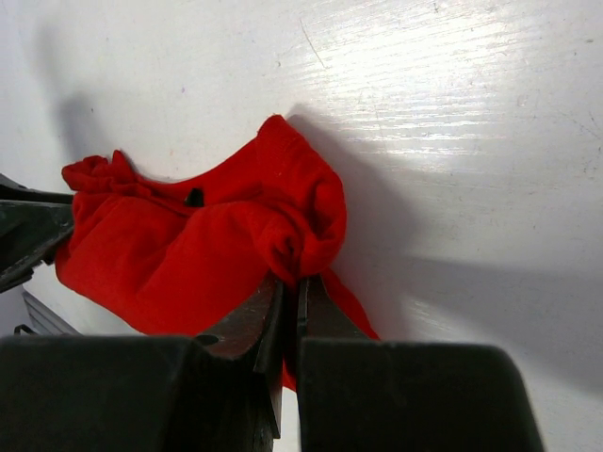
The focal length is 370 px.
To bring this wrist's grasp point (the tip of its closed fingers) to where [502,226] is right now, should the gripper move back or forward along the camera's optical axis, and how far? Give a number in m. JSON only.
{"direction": "back", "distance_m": 0.033}

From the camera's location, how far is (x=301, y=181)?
5.54 inches

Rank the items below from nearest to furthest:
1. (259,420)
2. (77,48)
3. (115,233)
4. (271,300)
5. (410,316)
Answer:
(259,420), (271,300), (410,316), (115,233), (77,48)

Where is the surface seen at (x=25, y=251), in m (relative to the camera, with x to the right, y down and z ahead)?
(-0.191, 0.019, 0.247)

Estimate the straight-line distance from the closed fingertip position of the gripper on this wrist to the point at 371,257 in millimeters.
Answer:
32

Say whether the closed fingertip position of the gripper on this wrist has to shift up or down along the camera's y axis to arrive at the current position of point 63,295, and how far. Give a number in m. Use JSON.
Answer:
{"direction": "down", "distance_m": 0.078}

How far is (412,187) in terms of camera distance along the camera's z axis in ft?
0.433

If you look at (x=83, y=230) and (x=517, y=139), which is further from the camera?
(x=83, y=230)

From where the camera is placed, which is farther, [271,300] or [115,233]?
[115,233]

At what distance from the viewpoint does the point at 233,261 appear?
0.531ft

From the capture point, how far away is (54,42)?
28.1cm

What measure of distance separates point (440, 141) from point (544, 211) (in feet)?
0.122

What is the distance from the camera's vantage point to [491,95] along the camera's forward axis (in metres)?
0.108

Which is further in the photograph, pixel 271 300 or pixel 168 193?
pixel 168 193

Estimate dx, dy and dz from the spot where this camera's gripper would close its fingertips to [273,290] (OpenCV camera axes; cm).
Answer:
(-0.5, 0.1, -4.0)

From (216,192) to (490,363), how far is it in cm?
17.7

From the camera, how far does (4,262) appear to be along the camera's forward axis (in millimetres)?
244

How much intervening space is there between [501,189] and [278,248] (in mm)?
74

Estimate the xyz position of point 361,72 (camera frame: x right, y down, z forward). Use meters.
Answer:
(0.019, -0.054, 0.131)

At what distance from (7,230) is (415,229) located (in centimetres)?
26.3

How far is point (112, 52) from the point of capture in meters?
0.232

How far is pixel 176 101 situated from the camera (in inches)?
8.06

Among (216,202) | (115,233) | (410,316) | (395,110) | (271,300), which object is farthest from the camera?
(115,233)

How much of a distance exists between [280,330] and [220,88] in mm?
137

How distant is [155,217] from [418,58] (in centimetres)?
16.5

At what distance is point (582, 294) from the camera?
0.108 m

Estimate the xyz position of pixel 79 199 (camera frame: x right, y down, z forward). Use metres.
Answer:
(-0.153, -0.017, 0.245)
